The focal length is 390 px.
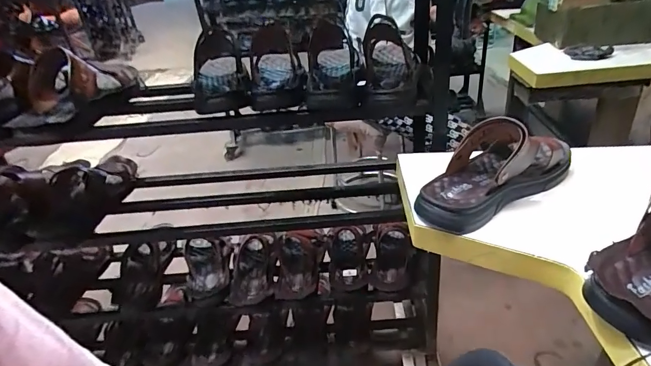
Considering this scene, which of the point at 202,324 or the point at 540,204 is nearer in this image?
the point at 540,204

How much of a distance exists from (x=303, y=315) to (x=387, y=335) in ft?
0.787

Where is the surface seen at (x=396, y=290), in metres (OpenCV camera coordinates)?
(0.158, 0.235, 0.846)

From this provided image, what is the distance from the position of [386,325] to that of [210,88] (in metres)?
0.774

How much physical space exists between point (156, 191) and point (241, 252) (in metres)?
0.250

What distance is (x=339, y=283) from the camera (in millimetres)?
898

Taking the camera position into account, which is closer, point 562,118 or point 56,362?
point 56,362

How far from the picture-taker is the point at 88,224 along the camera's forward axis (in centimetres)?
90.3

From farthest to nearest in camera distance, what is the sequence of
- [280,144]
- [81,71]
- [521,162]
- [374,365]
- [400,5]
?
1. [280,144]
2. [400,5]
3. [374,365]
4. [81,71]
5. [521,162]

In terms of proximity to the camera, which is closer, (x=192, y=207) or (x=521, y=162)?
(x=521, y=162)

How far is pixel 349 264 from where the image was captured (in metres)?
0.931

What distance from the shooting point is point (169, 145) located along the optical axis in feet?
7.129

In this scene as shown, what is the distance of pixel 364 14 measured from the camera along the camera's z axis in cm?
126.4

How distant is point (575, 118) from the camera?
1.849m

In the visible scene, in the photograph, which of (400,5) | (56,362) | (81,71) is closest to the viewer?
(56,362)

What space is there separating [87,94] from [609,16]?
1.260m

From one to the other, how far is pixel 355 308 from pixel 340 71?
0.681 m

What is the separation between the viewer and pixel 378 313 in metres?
1.109

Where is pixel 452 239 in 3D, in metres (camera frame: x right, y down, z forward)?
(0.155, 0.069, 0.461)

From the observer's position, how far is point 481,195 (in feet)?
1.561

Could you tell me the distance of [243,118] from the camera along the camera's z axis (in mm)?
668

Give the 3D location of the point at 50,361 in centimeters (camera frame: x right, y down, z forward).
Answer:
(-16.2, 10.6, 25.8)

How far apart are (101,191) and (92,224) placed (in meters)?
0.072
